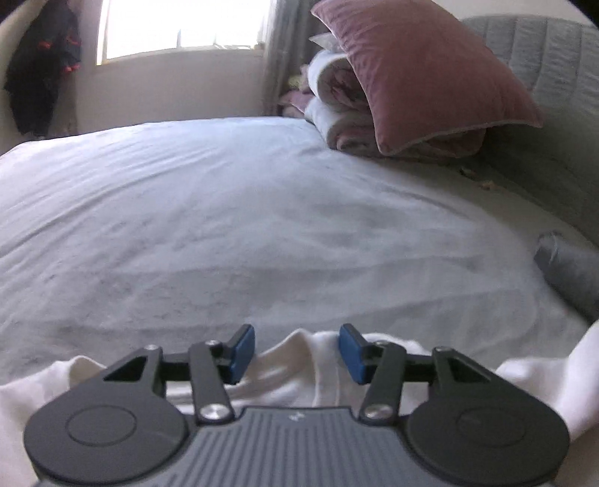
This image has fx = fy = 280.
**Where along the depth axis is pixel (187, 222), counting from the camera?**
27.2 centimeters.

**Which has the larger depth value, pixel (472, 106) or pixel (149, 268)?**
Pixel (472, 106).

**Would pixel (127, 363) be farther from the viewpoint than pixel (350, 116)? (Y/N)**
N.

